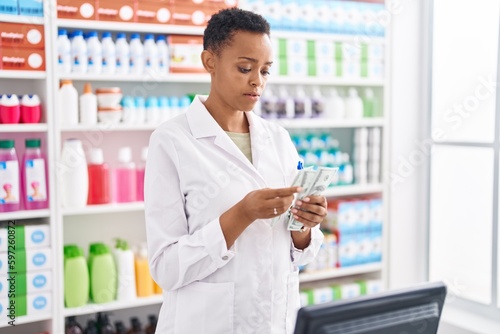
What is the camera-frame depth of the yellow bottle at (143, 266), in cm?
305.9
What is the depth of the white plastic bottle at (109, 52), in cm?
289.1
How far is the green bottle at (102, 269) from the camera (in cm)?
293.4
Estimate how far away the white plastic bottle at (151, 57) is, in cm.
297.5
